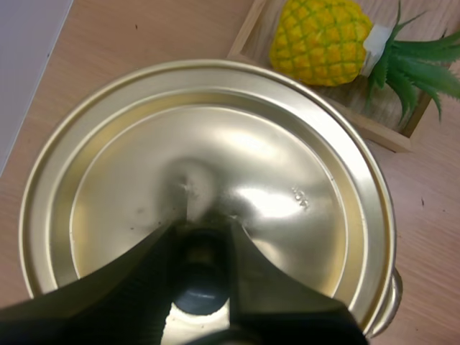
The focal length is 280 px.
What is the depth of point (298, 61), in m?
0.182
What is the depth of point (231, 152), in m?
0.135
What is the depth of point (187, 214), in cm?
13.8
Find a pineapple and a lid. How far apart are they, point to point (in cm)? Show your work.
Pineapple: pixel (317, 48), depth: about 17.3 cm
Lid: pixel (203, 138), depth: about 13.3 cm
Gap across the image: about 9.0 cm
Depth gap = 17.3 - 13.3 = 4.0 cm
Total distance = sqrt(gap across the image^2 + depth gap^2) = sqrt(9.0^2 + 4.0^2) = 9.8 cm
